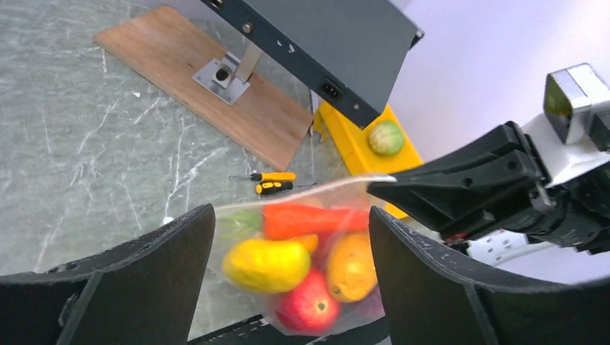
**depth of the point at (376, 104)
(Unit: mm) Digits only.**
408

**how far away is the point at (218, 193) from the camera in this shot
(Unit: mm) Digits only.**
556

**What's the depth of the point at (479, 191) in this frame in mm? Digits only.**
244

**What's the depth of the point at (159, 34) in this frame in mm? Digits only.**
662

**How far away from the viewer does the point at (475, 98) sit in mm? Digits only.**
851

